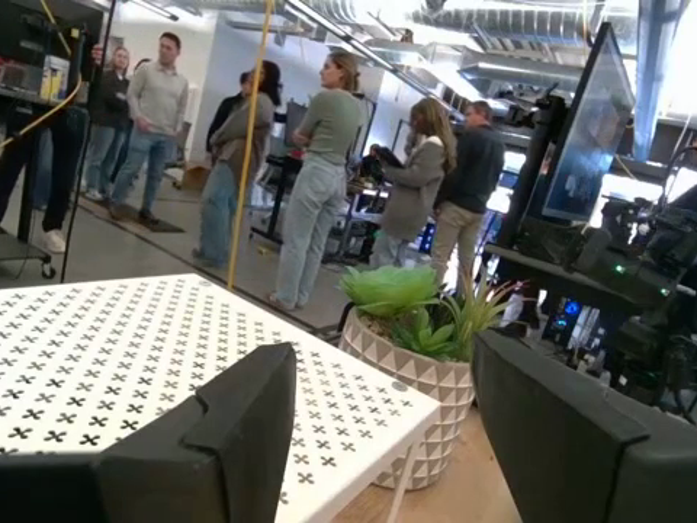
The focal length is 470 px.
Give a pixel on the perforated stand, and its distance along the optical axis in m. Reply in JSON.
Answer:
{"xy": [87, 365], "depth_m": 0.206}

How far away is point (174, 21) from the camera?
4.388 m

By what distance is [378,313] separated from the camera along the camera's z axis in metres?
0.406

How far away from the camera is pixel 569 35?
3547 mm

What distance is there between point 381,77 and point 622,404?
188.43 inches

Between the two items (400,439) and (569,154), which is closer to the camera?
(400,439)

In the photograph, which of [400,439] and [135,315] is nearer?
[400,439]

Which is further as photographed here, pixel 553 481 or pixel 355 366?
pixel 355 366

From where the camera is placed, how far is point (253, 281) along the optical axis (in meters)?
3.059

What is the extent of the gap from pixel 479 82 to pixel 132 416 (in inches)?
184.08

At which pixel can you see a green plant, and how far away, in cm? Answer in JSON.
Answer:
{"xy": [420, 349], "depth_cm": 38.4}

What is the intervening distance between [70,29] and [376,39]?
290.1 centimetres

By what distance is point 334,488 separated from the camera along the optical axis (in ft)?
0.573

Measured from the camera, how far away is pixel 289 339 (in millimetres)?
291

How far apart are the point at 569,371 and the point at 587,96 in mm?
1275

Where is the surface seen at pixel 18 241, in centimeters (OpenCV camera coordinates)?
(-178.4, -10.5, 247.1)

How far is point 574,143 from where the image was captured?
1175 mm

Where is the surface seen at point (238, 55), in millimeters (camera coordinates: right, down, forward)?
(-1064, -1988, 4528)

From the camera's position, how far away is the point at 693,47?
3.313 metres
